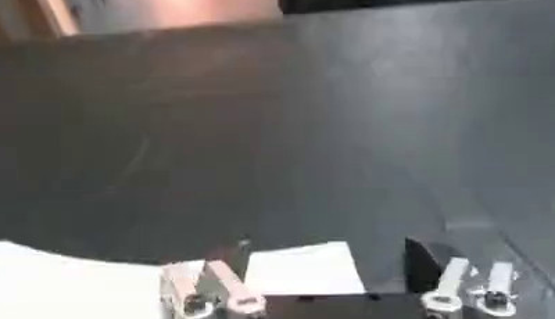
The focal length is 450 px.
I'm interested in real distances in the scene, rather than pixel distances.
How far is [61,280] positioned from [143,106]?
16.4 centimetres

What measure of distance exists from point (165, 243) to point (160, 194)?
0.040 meters

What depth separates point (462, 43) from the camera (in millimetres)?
371

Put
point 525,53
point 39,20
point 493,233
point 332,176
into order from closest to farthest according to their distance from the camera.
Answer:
point 493,233 → point 332,176 → point 525,53 → point 39,20

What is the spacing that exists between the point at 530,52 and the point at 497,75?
0.048 m

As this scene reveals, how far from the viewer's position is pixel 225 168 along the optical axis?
296 millimetres

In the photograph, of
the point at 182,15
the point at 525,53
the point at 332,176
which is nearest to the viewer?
the point at 332,176

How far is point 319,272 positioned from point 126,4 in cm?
330.9

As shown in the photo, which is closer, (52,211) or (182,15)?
(52,211)

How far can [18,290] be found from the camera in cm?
24.2

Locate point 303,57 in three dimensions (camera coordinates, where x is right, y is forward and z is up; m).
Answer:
(0.023, 0.393, 0.089)

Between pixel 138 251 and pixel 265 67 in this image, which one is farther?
pixel 265 67

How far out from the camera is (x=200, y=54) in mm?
422

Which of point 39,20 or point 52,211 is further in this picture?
point 39,20

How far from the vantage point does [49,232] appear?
0.899ft

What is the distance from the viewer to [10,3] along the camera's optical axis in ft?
3.534

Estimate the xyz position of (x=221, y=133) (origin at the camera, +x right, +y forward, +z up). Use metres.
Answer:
(-0.039, 0.325, 0.018)

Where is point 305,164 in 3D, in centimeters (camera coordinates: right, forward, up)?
(1.8, 28.8, -0.3)

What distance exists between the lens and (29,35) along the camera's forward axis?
3.753ft

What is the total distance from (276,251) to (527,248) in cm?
12.5

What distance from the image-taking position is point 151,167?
1.009 ft

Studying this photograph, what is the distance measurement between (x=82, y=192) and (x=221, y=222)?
10.0 centimetres

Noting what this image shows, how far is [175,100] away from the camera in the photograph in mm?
367
